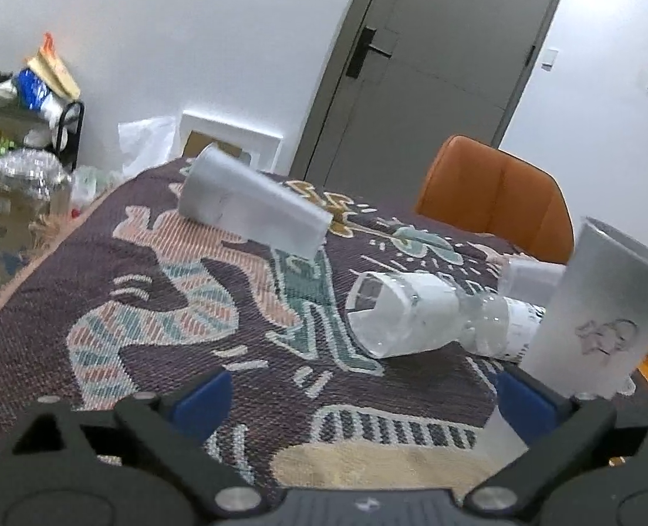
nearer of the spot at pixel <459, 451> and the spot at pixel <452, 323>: the spot at pixel <459, 451>
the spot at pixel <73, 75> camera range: 1.58 m
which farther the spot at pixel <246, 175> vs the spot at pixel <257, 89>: the spot at pixel <257, 89>
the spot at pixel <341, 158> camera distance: 1.91 m
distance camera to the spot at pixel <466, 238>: 0.73 m
